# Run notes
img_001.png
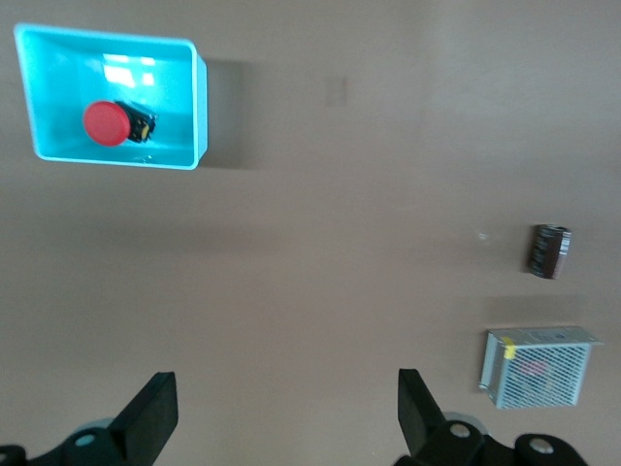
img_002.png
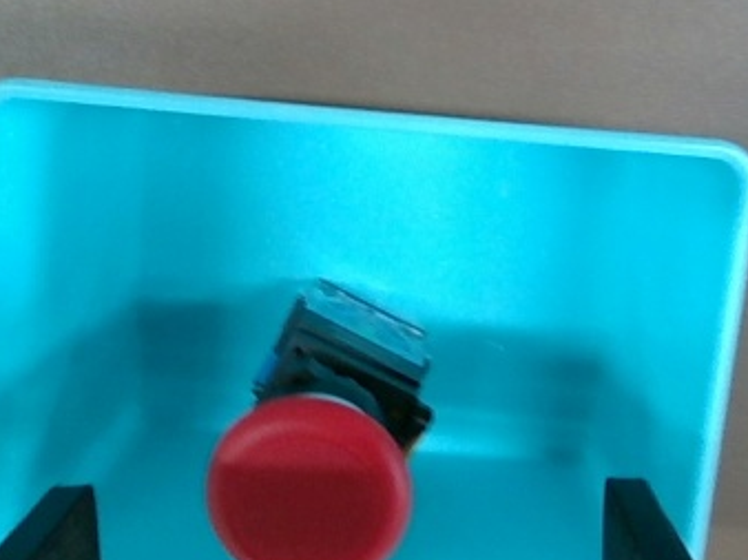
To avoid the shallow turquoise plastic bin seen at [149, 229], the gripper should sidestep right.
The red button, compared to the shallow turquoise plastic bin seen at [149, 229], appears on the right side in the image.
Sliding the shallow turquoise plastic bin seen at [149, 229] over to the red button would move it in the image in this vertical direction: down.
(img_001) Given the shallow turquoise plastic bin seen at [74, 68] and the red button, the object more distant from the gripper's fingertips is the shallow turquoise plastic bin.
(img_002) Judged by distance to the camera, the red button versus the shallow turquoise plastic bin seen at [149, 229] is closer.
